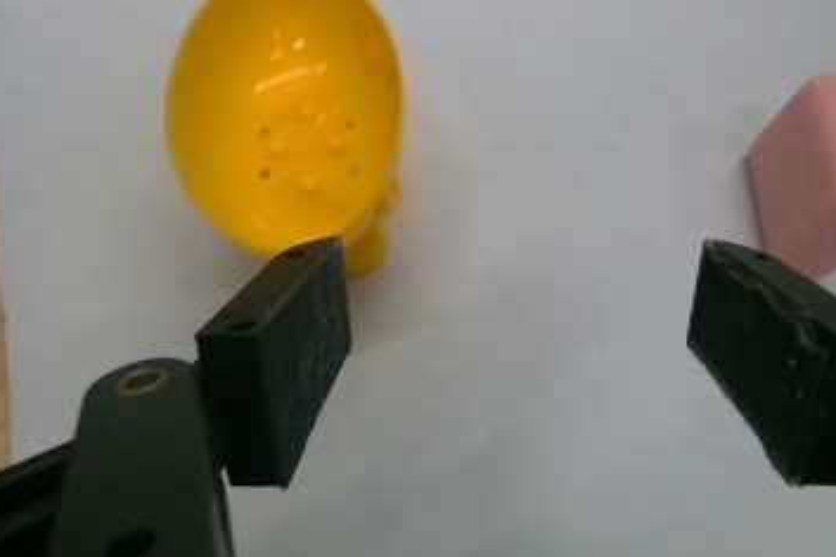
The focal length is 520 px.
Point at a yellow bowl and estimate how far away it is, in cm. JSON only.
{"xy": [287, 126], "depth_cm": 18.5}
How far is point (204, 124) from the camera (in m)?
0.172
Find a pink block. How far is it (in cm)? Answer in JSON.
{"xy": [830, 176], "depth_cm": 19.7}
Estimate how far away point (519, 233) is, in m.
0.222
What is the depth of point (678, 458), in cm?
18.8
